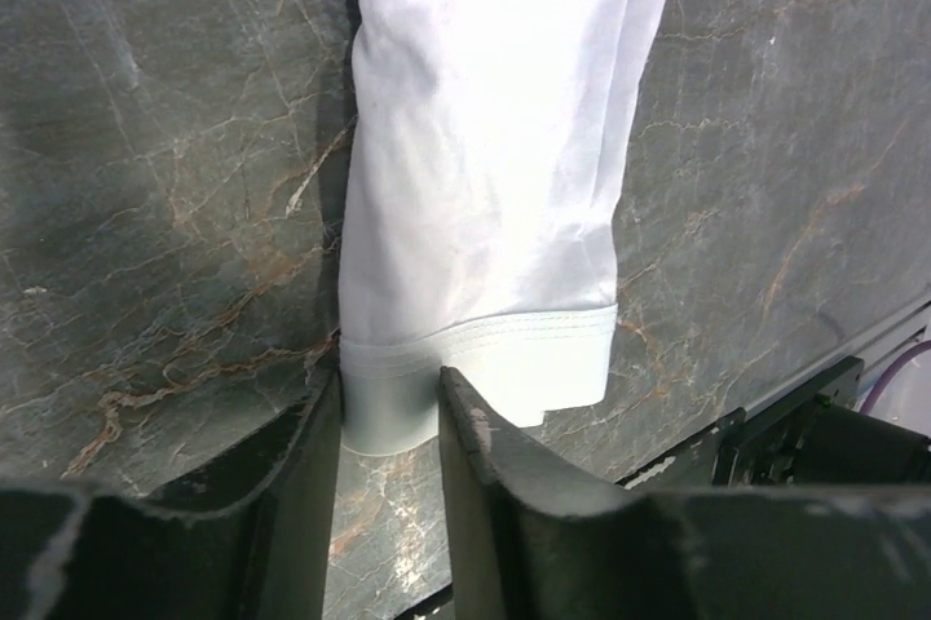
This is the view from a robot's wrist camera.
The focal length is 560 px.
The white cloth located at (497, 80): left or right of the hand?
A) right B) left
A
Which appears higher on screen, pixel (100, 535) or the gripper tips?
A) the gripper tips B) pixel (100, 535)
A
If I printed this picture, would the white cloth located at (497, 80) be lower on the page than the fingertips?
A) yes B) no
B
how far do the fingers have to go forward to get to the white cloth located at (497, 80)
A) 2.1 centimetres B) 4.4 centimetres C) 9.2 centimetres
B
